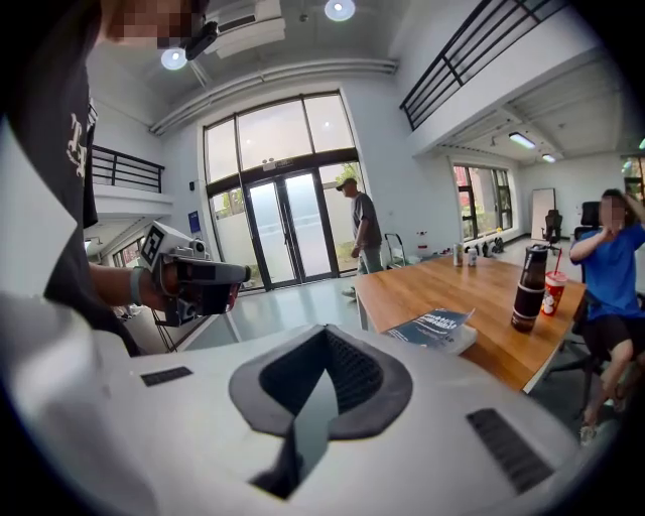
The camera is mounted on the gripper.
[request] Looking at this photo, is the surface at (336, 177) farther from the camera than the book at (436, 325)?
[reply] yes
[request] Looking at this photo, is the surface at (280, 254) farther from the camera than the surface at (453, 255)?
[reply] yes
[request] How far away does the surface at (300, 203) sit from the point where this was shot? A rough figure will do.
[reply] 3.2 m
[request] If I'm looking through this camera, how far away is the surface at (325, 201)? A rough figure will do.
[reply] 3.1 m
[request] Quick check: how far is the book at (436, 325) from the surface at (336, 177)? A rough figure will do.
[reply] 3.3 m
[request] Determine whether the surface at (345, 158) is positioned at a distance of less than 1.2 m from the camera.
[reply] no
